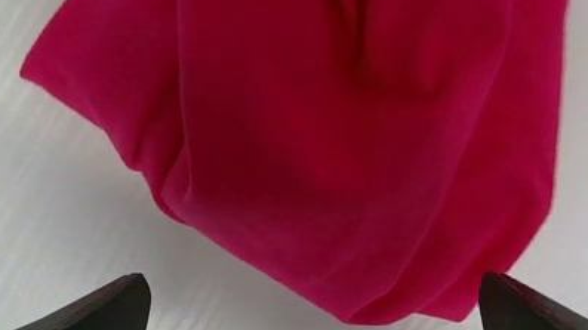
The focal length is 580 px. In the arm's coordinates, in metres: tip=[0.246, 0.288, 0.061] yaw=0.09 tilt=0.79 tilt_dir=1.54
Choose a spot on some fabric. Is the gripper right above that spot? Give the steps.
Fabric: at (313, 43)
Going straight down, the gripper lands at: (306, 277)
Error right in the picture ~ 0.001 m
Error up in the picture ~ 0.063 m
Picture right, in the arm's axes = (cos(yaw), sin(yaw)) = (cos(0.09), sin(0.09)) = (0.996, 0.090)
Picture up, in the arm's axes = (-sin(yaw), cos(yaw)) = (-0.090, 0.996)
Move = error right * picture right + error up * picture up = 0.001 * (0.996, 0.090) + 0.063 * (-0.090, 0.996) = (-0.005, 0.063) m
Goal = tip + move = (0.246, 0.288) + (-0.005, 0.063) = (0.241, 0.351) m
Length of the move = sqrt((-0.005)**2 + 0.063**2) = 0.063 m
Lined up (within 0.02 m)? 0.063 >= 0.02, so no
